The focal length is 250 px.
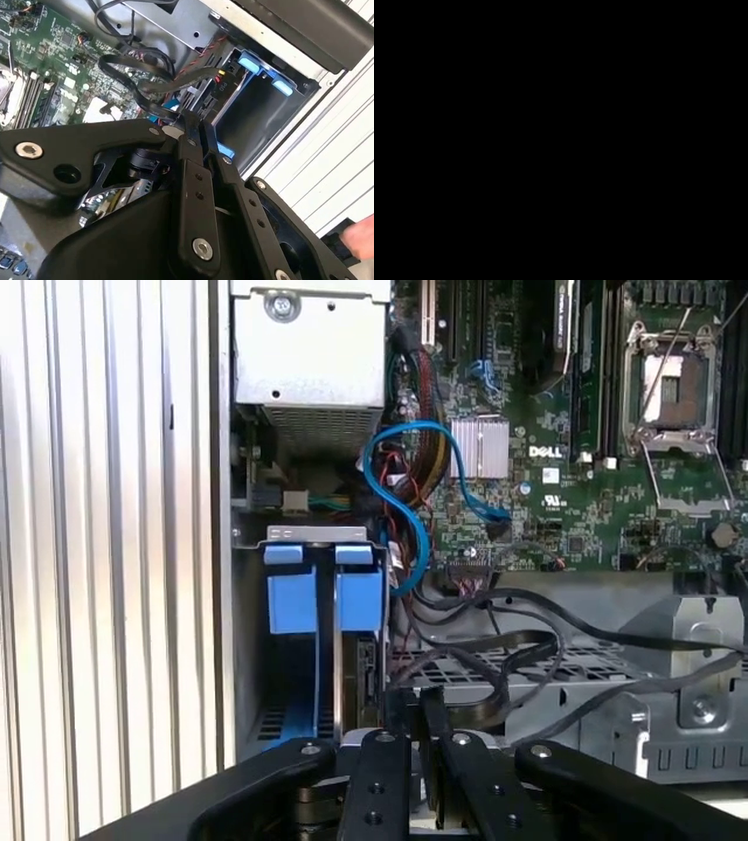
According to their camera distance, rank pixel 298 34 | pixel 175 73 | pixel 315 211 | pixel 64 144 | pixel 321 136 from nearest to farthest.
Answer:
pixel 64 144 → pixel 298 34 → pixel 175 73 → pixel 321 136 → pixel 315 211

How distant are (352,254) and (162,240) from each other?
0.687m

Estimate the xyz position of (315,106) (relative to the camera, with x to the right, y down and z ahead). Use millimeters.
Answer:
(96, -25, 187)

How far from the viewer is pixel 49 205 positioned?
0.220 ft

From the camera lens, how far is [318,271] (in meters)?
0.084

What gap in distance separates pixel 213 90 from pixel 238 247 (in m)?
0.142

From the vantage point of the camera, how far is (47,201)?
0.217ft

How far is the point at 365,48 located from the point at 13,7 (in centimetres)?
37.6

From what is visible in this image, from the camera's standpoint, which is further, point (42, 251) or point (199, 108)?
point (199, 108)

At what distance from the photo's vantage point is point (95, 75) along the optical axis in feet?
1.099

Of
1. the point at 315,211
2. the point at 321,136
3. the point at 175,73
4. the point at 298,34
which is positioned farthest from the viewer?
the point at 315,211

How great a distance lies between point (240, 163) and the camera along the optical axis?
0.240 metres

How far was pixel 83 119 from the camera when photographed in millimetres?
363

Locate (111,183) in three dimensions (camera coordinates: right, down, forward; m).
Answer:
(-0.031, 0.018, 0.103)

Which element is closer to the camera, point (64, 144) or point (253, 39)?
point (64, 144)

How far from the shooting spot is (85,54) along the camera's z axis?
324 millimetres

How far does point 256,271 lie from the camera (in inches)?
2.81

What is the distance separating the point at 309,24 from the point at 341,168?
0.308m

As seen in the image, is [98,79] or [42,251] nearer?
[42,251]

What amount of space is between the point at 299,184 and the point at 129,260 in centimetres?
40.5

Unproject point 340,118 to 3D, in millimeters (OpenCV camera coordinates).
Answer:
(220, -31, 356)

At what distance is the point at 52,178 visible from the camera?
0.218 feet

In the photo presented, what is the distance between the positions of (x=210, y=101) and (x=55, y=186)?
0.158 m
